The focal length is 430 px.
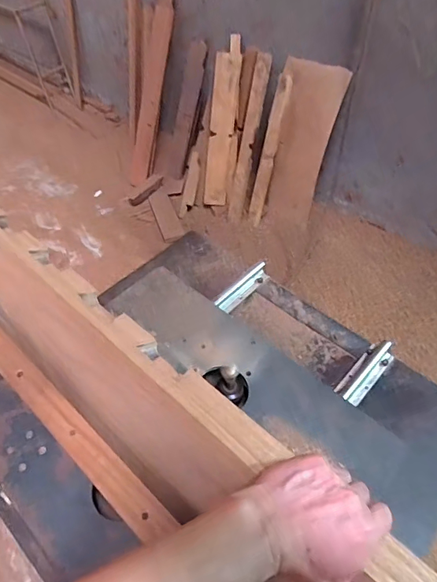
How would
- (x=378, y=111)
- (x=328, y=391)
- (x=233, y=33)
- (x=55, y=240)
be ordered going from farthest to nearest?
(x=55, y=240) > (x=233, y=33) > (x=378, y=111) > (x=328, y=391)

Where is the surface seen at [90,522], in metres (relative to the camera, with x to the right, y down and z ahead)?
(-0.155, 0.280, 0.523)

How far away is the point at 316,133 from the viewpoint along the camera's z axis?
5.434 ft

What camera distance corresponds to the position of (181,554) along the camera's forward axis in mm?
286

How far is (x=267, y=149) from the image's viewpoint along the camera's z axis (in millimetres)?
1783

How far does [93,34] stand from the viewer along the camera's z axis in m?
2.242

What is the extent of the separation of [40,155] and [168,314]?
199.1 centimetres

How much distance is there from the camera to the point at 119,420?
1.708 feet

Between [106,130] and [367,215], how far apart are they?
148.9 centimetres

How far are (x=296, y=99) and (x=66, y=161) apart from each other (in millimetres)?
1285

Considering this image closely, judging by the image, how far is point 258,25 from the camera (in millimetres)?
1659

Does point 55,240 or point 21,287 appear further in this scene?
point 55,240

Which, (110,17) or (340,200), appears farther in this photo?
(110,17)

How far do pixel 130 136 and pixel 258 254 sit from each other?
1057mm

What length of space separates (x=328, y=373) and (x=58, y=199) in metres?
1.812

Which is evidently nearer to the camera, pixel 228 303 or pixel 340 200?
pixel 228 303

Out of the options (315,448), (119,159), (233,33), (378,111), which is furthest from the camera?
(119,159)

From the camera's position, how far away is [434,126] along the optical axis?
1.479 meters

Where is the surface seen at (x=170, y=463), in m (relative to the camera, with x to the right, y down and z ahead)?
(-0.052, 0.188, 0.470)

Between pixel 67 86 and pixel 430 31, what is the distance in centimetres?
202.4

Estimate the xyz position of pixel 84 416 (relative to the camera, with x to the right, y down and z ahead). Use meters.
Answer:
(-0.174, 0.162, 0.561)

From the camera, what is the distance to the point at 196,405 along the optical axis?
0.439 meters

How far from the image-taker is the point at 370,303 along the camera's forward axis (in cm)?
165.4
